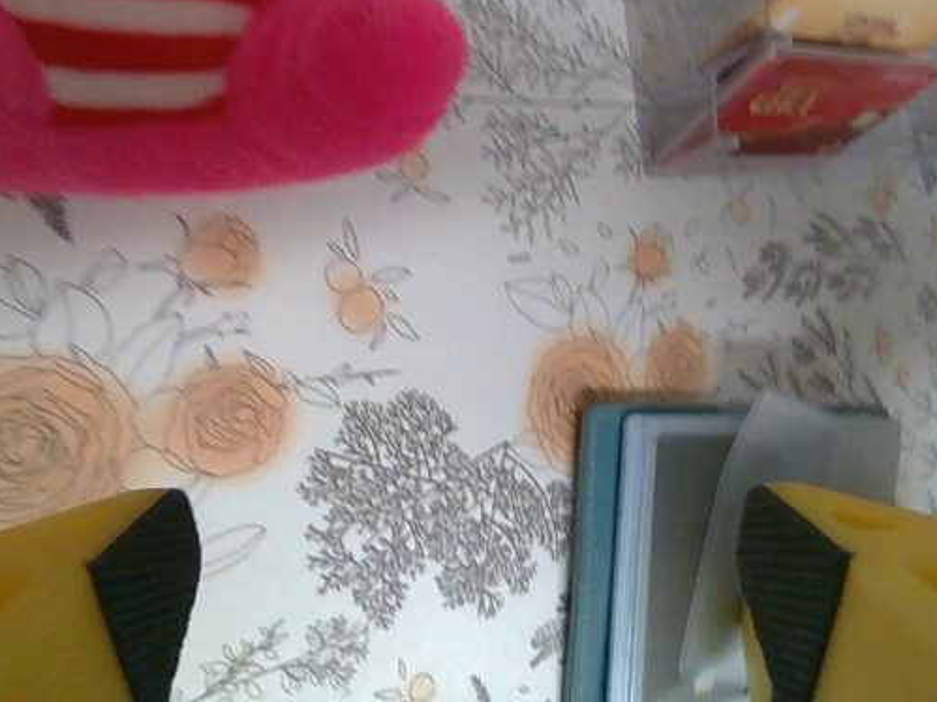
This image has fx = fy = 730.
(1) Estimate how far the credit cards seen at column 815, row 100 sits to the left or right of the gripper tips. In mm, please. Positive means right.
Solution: 114
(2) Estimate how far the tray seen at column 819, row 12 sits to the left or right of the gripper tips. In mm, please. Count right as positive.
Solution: 105
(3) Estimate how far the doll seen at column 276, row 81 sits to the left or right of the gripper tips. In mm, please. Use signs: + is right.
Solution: -32
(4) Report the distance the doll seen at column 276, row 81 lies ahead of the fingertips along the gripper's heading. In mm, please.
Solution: 55
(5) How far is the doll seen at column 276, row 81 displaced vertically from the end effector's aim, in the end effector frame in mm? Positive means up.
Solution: 44
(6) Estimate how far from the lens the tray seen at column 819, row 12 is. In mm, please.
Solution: 214
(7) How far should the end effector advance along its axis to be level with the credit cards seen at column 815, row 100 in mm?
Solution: 162
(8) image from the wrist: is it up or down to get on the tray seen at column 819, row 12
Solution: up
